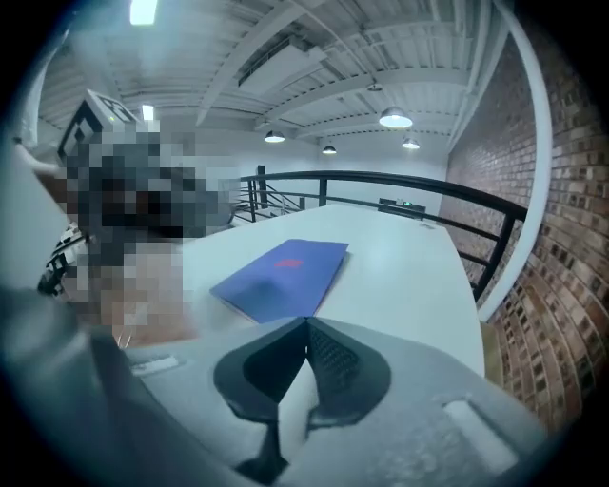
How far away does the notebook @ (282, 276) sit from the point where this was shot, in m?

~0.215 meters.

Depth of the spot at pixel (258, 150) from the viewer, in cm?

~427.2 centimeters.

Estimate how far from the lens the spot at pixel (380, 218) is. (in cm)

~57.2 centimeters.

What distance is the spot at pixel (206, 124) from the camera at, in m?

~2.849 meters.

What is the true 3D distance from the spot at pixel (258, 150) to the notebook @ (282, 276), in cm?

~543.5 centimeters.

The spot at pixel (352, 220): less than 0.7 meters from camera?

Yes.

